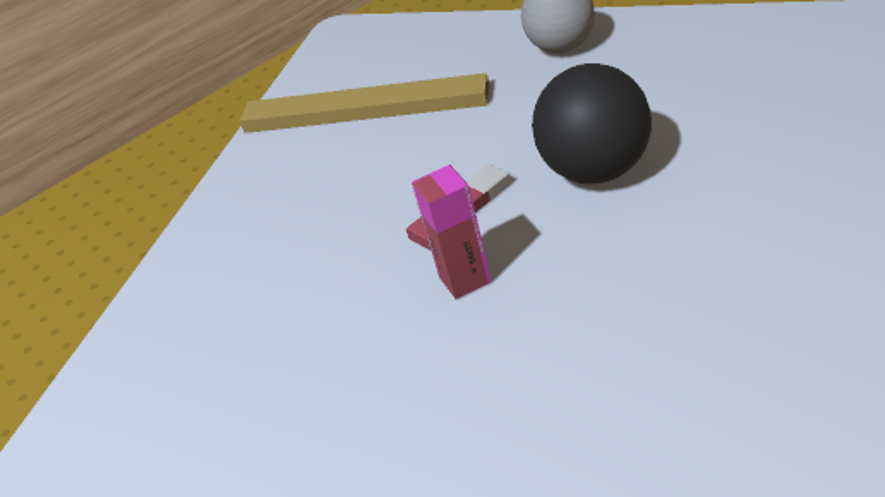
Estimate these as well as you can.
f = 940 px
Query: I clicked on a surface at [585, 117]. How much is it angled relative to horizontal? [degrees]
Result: 48 deg.
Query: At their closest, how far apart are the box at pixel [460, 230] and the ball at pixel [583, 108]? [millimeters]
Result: 54 mm.
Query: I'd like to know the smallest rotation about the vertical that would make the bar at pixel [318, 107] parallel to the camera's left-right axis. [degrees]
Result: 6 deg.
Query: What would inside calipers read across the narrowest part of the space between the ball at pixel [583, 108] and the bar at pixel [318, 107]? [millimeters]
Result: 66 mm.
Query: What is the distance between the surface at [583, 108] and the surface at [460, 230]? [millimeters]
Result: 82 mm.
